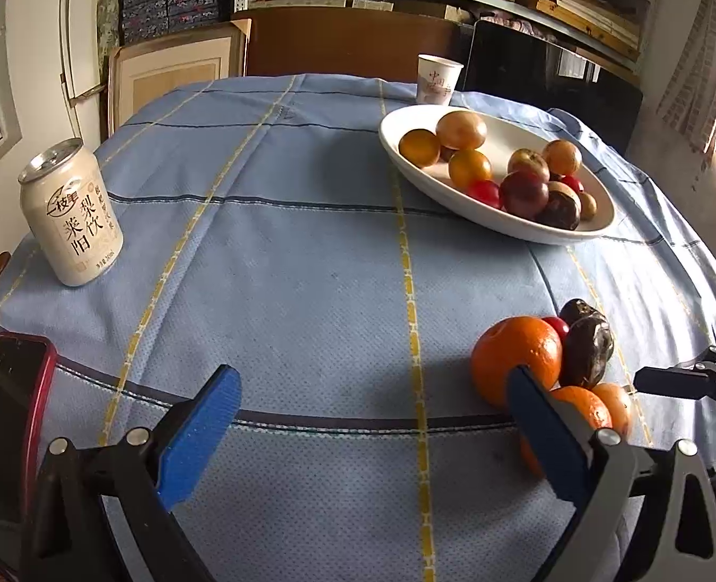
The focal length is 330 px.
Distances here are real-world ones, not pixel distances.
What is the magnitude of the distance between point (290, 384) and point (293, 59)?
129.6 cm

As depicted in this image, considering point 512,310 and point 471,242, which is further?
point 471,242

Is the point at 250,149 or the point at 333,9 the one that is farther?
the point at 333,9

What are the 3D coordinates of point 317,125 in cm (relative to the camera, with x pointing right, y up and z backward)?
(-5.1, 19.9, -35.8)

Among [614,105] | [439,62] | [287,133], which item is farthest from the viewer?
[614,105]

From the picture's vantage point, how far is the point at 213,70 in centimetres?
95.1

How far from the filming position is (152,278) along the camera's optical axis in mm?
186

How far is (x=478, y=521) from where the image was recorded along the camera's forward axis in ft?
0.367

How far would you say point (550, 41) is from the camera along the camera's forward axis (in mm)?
982

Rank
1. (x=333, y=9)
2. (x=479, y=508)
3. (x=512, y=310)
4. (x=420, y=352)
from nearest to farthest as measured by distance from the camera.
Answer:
(x=479, y=508) < (x=420, y=352) < (x=512, y=310) < (x=333, y=9)

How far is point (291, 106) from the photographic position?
0.399m

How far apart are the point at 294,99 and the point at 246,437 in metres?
0.462

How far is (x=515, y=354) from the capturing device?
0.424 ft

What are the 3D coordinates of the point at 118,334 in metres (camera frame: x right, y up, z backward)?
(-0.144, -0.027, -0.157)

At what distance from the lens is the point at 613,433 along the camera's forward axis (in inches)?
2.44

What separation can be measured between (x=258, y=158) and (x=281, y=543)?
1.008ft

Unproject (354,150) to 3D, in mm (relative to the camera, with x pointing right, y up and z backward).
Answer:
(-5, 146, -318)

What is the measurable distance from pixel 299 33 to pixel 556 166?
117.3 cm

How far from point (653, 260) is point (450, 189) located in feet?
0.929

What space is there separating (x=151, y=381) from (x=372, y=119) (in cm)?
38.9

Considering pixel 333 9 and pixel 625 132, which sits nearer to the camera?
pixel 333 9

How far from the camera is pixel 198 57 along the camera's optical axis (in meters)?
0.908

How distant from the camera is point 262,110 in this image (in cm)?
38.6
